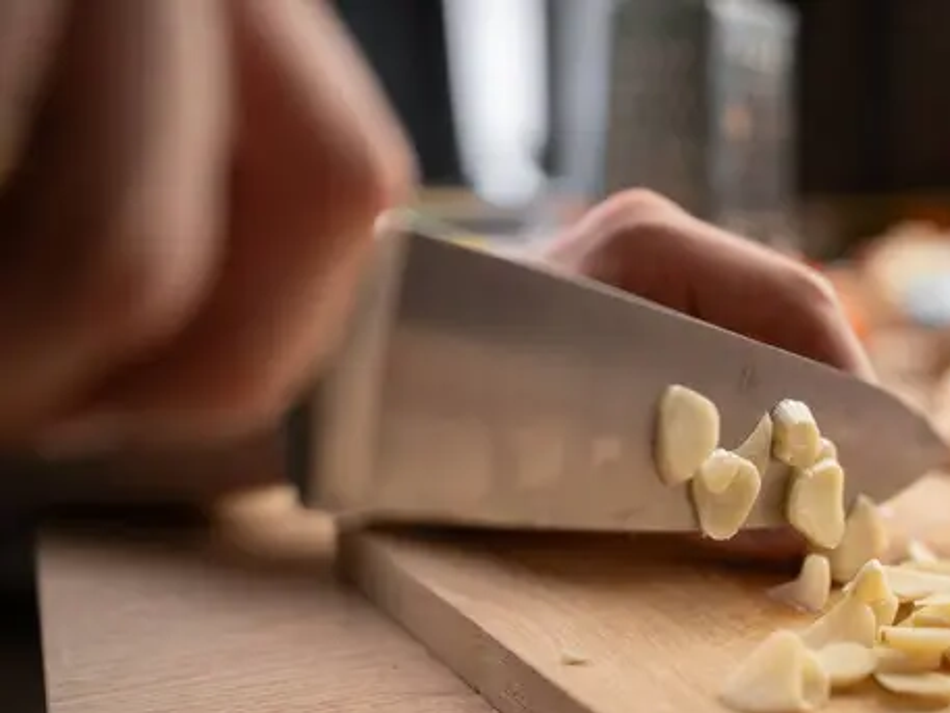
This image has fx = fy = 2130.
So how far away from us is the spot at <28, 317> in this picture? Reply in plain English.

In camera coordinates, the spot at <28, 317> has a depth of 33.1cm.

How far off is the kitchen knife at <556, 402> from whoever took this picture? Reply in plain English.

The range from the camera to the kitchen knife at <556, 402> is 47.1cm.

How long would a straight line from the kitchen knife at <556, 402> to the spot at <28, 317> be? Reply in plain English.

In the real scene, the kitchen knife at <556, 402> and the spot at <28, 317> are separated by 16.0cm, point to point.

